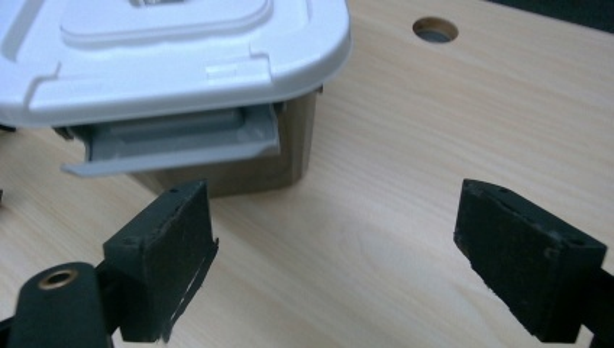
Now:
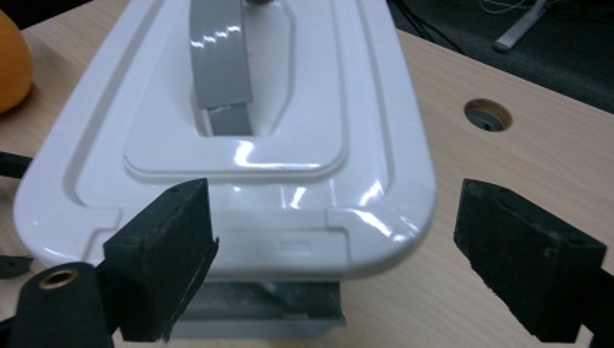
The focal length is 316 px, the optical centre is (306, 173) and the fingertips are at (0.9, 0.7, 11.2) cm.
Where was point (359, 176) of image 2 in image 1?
[284, 24]
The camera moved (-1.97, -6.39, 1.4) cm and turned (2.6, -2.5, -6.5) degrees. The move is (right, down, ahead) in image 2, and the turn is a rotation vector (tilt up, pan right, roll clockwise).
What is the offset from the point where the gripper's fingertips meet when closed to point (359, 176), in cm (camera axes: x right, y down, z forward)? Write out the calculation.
Same point in image 1: (284, 24)
Lens distortion: small
Corrected for the turn = (284, 24) rotated by (-2.6, 2.5, 6.5) degrees = (314, 41)
Disparity in y = 41 - 176 = -135 px
Pixels from centre = 41 - 173 = -132 px
Depth = (focal length · move down - pixels from centre · move ahead) / disparity = (316 · (-6.39) - (-132) · 1.4) / (-135) = (-2019.24 - (-184.8)) / (-135) = -1834.44 / (-135) = 13.6 cm
Right of the camera = (x - centre x) · depth / focal length = (359 - 306) · 13.6 / 316 = 2.3 cm
Down from the camera = (y - centre y) · depth / focal length = (176 - 173) · 13.6 / 316 = 0.1 cm
From the fingertips = (right, down, depth) - fingertips = (2.3, 0.1, 13.6) - (0.9, 0.7, 11.2) = (1.4, -0.6, 2.4) cm
Between the fingers? no
